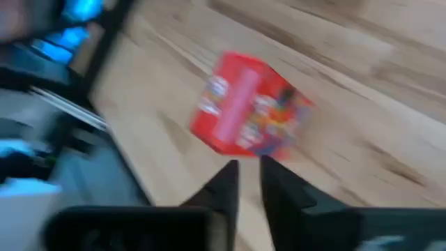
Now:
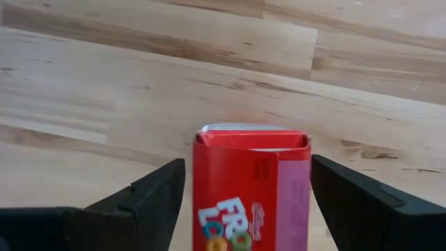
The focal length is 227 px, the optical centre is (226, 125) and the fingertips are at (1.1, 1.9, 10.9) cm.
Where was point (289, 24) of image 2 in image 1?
[368, 35]
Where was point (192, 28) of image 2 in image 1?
[296, 25]
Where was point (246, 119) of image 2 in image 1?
[301, 96]
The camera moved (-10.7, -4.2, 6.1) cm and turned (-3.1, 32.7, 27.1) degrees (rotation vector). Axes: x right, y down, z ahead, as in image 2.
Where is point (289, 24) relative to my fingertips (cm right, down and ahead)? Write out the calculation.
Same point in image 1: (368, 35)
Lens distortion: small
With the camera's turn undone = (368, 35) rotated by (3.1, -32.7, -27.1) degrees = (177, 10)
Parallax in x = 177 - 289 = -112 px
Pixels from centre = 177 - 226 = -49 px
Depth = (focal length * move right - pixels from centre * move ahead) / parallax = (227 * (-10.7) - (-49) * 6.1) / (-112) = (-2428.9 - (-298.9)) / (-112) = -2130 / (-112) = 19.0 cm
Right of the camera = (x - centre x) * depth / focal length = (289 - 226) * 19.0 / 227 = 5.3 cm
Down from the camera = (y - centre y) * depth / focal length = (24 - 125) * 19.0 / 227 = -8.5 cm
Offset = (right, down, depth) - fingertips = (5.3, -8.5, 19.0) - (1.1, 1.9, 10.9) = (4.2, -10.4, 8.1) cm
Between the fingers? no
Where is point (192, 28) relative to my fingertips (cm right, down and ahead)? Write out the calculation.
Same point in image 1: (296, 25)
Lens distortion: small
With the camera's turn undone = (296, 25) rotated by (3.1, -32.7, -27.1) degrees = (106, 14)
Parallax in x = 106 - 192 = -86 px
Pixels from centre = 106 - 226 = -120 px
Depth = (focal length * move right - pixels from centre * move ahead) / parallax = (227 * (-10.7) - (-120) * 6.1) / (-86) = (-2428.9 - (-732)) / (-86) = -1696.9 / (-86) = 19.7 cm
Right of the camera = (x - centre x) * depth / focal length = (192 - 226) * 19.7 / 227 = -3.0 cm
Down from the camera = (y - centre y) * depth / focal length = (28 - 125) * 19.7 / 227 = -8.4 cm
Offset = (right, down, depth) - fingertips = (-3.0, -8.4, 19.7) - (1.1, 1.9, 10.9) = (-4.1, -10.3, 8.8) cm
Between the fingers? no
